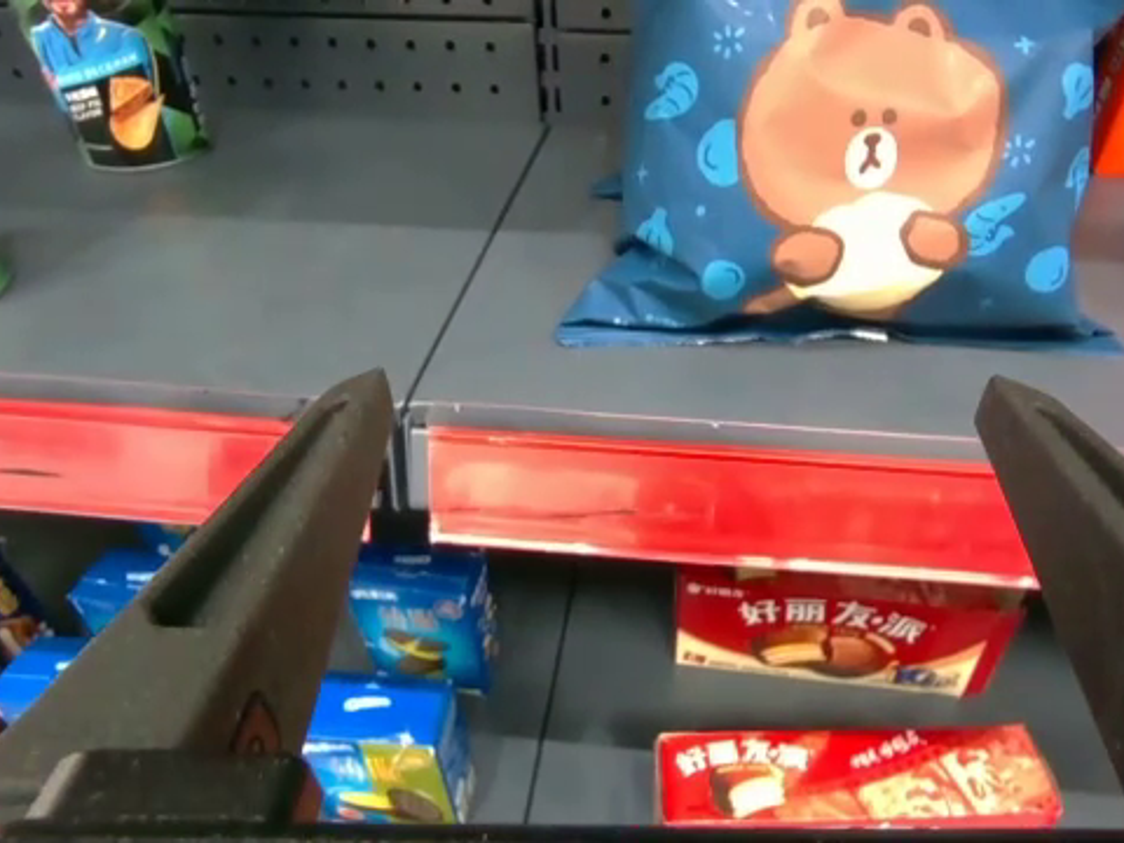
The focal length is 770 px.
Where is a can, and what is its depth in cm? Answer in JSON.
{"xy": [106, 43], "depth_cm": 39.1}
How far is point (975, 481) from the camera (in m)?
0.248
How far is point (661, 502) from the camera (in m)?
0.261
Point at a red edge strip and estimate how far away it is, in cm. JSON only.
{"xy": [703, 504], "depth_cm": 26.0}
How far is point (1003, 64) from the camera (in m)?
0.246
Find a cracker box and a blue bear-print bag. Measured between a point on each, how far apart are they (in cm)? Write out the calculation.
Cracker box: at (881, 633), depth: about 62.5 cm
Blue bear-print bag: at (855, 174), depth: about 25.1 cm
Offset in the image plane: about 28.7 cm
Depth offset = 62.5 - 25.1 = 37.4 cm
Straight-line distance = sqrt(offset in the image plane^2 + depth offset^2) = sqrt(28.7^2 + 37.4^2) = 47.1 cm
